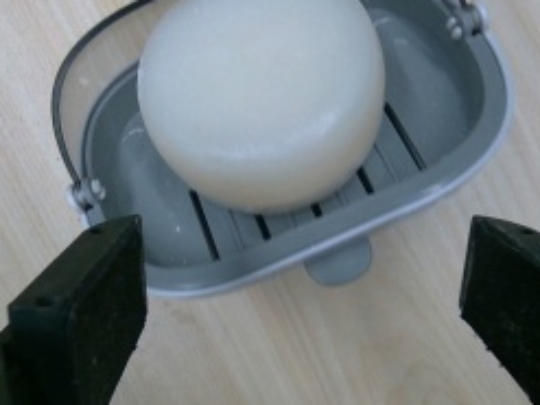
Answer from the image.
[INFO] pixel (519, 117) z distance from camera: 187 mm
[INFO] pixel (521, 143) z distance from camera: 187 mm
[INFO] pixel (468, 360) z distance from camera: 191 mm
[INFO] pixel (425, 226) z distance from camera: 188 mm
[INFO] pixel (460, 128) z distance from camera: 180 mm
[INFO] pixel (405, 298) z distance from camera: 189 mm
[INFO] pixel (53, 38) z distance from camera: 187 mm
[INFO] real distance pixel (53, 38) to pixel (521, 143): 188 mm
